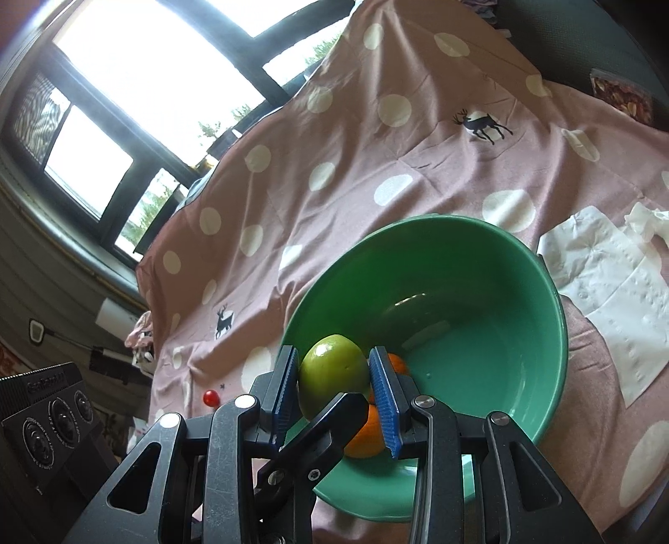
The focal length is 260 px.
Not the pixel distance, the real one: how far is the surface at (143, 401) from the surface at (439, 255) in cm? No need to be exact. Return JSON.
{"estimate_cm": 235}
Which is farther out, the surface at (525, 237) or the surface at (478, 445)? Return JSON.
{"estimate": "surface at (525, 237)"}
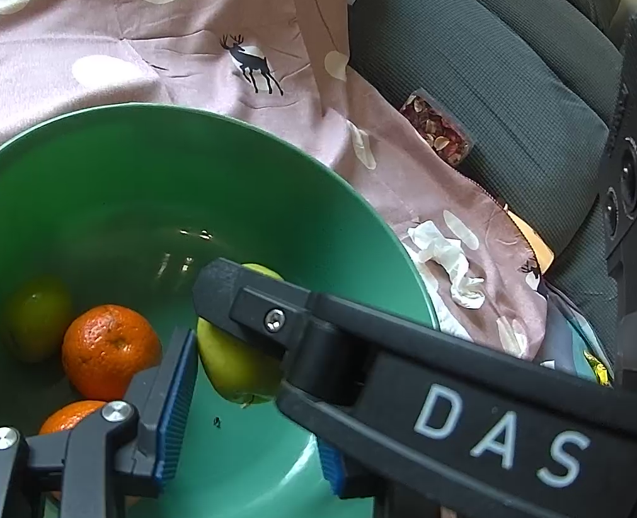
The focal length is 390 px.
Not the pixel distance, the real one: how far is the surface at (26, 201) from the surface at (135, 350) in cm? No need to be exact. Return JSON.
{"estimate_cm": 8}
Which is farther out, the surface at (467, 41) or the surface at (389, 200)? Return JSON.
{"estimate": "surface at (467, 41)"}
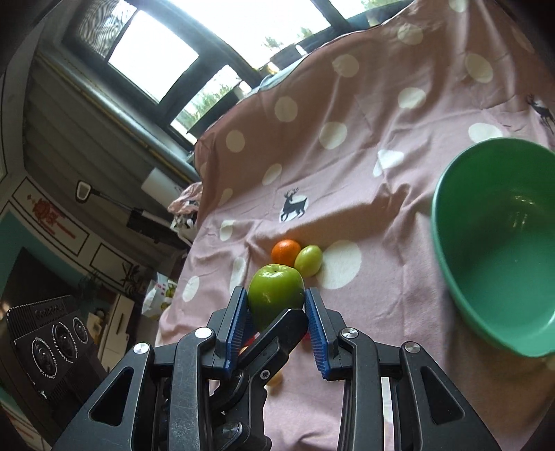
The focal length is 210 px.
Not the pixel distance, the real one: how far is the surface at (327, 200) from the surface at (452, 308) in cm? No need to be exact. Return JSON.
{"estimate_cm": 26}
Which is farther out, the surface at (452, 308) or the surface at (138, 181)? Return JSON.
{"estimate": "surface at (138, 181)"}
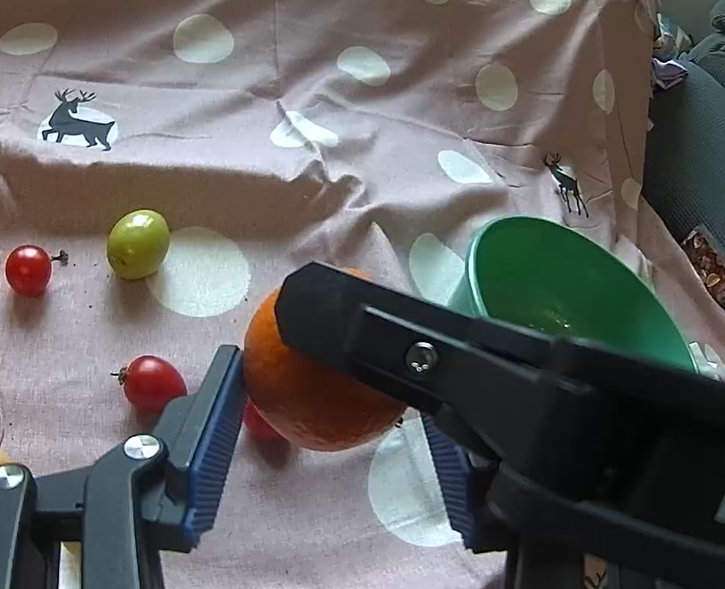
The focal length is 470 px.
Not the pixel distance, the real one: how far is the surface at (272, 283) from the surface at (309, 543) in cm? No need to be exact. Return JSON.
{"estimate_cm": 16}
Which is farther out, the surface at (31, 297) or the surface at (272, 283)? Return JSON.
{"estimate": "surface at (272, 283)"}
